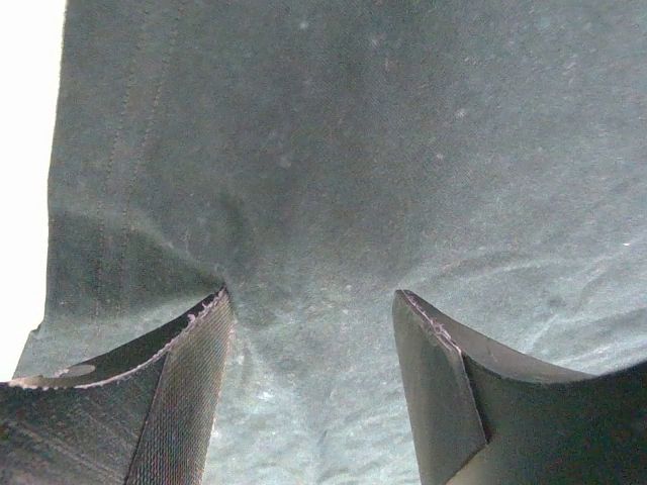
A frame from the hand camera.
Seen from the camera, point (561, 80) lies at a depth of 12.3 centimetres.
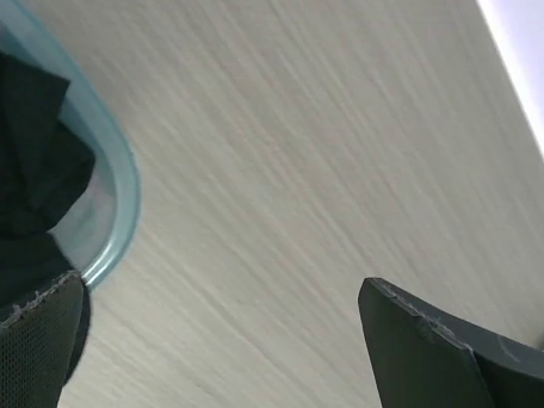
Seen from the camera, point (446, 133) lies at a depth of 59.0 centimetres.
